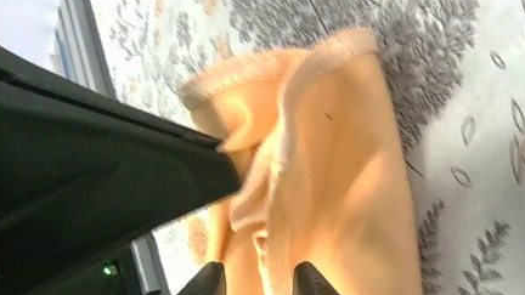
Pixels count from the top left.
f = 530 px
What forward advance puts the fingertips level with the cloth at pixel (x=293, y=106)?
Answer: About 1.1 in.
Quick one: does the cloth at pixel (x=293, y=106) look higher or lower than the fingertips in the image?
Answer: Higher.
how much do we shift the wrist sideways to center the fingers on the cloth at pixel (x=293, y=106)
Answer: 0.4 in to the right.
